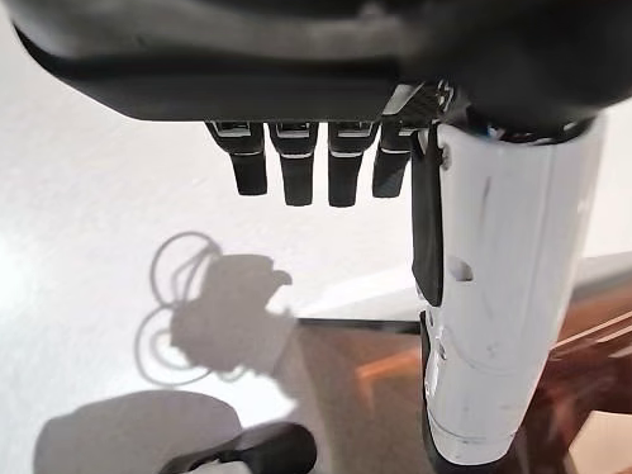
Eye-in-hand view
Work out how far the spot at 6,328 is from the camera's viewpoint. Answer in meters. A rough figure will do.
0.49 meters
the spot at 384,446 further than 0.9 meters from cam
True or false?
false
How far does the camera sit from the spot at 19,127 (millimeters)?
568 millimeters
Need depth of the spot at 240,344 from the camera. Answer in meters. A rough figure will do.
0.54 meters
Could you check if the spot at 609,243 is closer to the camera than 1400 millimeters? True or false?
true
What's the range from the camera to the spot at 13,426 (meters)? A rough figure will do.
0.46 meters
